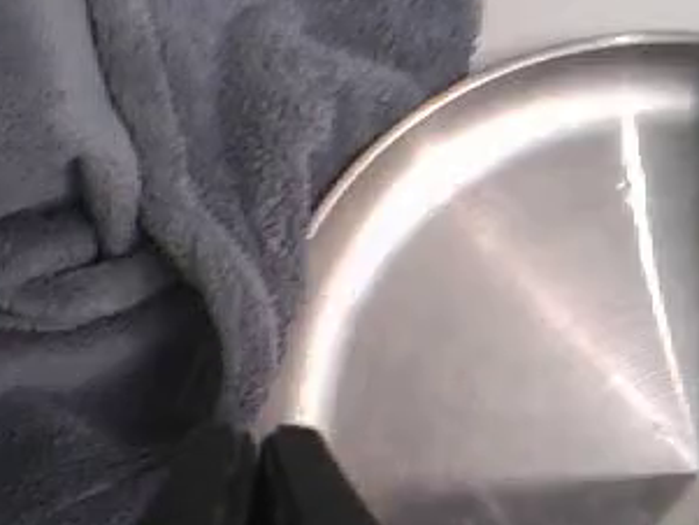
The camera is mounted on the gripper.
Depth reading at the point at (68, 428)?

0.316 meters

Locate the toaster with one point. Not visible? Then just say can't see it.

can't see it

In this picture, how far from the camera is the plate located at (616, 365)? Not visible? Then just say can't see it.

0.343 meters

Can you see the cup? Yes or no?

no

